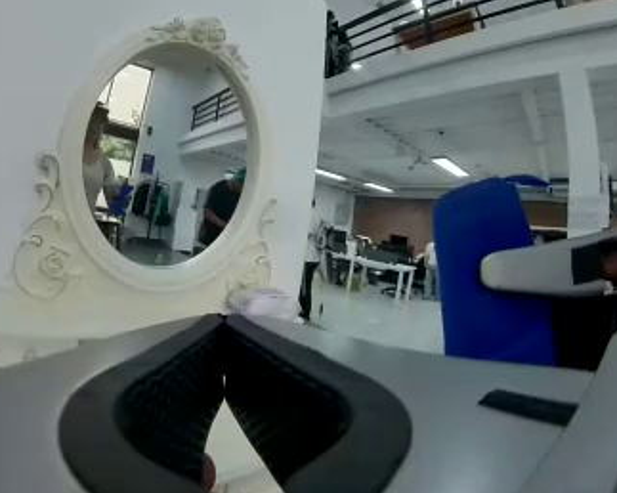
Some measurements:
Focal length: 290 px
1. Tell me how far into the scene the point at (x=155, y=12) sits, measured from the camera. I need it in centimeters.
Approximately 45.8 cm.
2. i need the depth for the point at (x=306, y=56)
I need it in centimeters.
Approximately 87.9 cm.
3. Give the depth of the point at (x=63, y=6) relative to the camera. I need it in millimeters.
Approximately 308 mm.
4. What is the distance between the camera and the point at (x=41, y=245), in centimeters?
Approximately 41.2 cm.
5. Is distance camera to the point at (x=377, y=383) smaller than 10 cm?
Yes.
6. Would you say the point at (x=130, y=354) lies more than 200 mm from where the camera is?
No.
